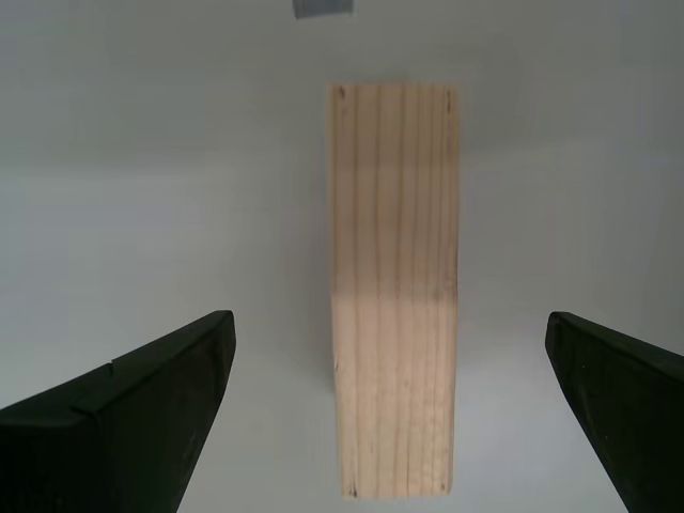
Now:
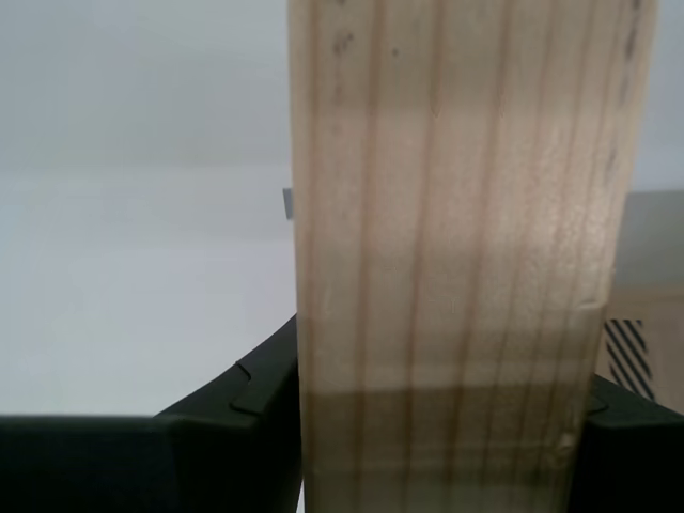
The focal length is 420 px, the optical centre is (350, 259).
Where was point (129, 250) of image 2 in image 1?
[41, 102]
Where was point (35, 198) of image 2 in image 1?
out of view
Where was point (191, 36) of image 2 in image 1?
out of view
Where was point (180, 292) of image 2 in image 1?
[133, 174]
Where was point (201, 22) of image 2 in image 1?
out of view
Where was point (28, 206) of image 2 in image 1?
out of view
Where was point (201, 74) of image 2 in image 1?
out of view
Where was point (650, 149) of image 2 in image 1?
out of view
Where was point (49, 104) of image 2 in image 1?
out of view
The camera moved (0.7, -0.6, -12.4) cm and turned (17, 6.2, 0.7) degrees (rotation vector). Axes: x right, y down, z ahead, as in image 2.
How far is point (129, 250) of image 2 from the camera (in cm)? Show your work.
Same point in image 1: (41, 102)
Lens distortion: small
Corrected for the turn = (41, 102) rotated by (-17, -6.2, -0.7) degrees = (-13, 230)
Shift in x = -13 - 129 = -142 px
Pixels from centre = -13 - 350 = -363 px
Depth = (focal length · move right - pixels from centre · move ahead) / shift = (420 · 0.7 - (-363) · (-12.4)) / (-142) = (294 - 4501.2) / (-142) = -4207.2 / (-142) = 29.6 cm
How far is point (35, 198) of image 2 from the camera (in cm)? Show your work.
Same point in image 1: out of view, so can't triangulate
Estimated depth ≈ 29.0 cm
